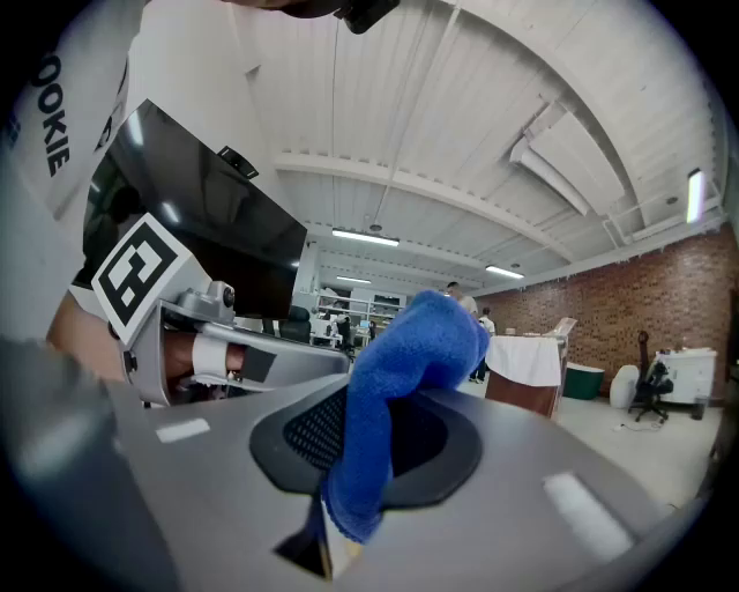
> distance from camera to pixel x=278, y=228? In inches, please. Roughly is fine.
41 inches.
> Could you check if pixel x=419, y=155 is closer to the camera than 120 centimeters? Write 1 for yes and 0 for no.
0
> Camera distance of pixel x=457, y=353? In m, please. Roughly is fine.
0.08 meters.
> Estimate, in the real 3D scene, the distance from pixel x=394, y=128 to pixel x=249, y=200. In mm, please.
1537 millimeters.
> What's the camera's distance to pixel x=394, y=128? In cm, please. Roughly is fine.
136 centimeters.
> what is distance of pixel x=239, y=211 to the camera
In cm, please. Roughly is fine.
78 centimeters.
